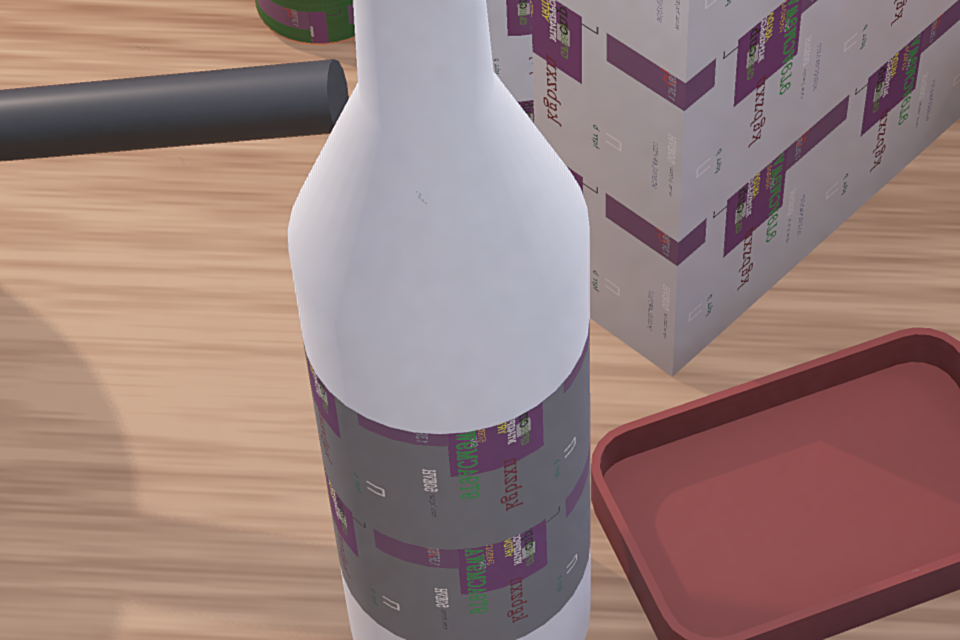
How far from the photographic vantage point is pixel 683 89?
2.199 feet

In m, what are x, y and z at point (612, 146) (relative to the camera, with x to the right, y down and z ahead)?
(0.041, -0.054, 0.718)

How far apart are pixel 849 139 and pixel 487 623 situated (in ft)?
0.739

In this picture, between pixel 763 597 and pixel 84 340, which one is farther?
pixel 84 340

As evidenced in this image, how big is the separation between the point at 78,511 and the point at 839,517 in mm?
247

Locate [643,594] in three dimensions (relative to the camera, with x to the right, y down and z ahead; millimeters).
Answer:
(51, 85, 719)

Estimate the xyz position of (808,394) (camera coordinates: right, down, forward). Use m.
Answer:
(0.109, 0.025, 0.770)

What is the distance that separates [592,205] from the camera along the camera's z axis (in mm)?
749

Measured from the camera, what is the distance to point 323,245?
56.1 cm

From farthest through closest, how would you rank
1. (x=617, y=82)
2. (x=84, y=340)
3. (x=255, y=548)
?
(x=84, y=340) > (x=255, y=548) > (x=617, y=82)

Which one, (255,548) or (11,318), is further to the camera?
(11,318)

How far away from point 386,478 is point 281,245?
22.9 centimetres

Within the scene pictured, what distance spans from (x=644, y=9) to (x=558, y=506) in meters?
0.144

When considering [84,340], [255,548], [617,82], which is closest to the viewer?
[617,82]

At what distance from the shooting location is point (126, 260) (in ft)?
2.697

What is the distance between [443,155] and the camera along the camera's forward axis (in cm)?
53.5

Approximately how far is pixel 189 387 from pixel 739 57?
0.227 metres

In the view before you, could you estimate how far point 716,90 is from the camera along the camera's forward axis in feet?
2.248

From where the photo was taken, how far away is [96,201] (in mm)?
840

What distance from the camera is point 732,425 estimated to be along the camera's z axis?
764 millimetres

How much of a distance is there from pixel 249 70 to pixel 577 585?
18.0cm

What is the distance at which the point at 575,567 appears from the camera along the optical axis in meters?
0.675
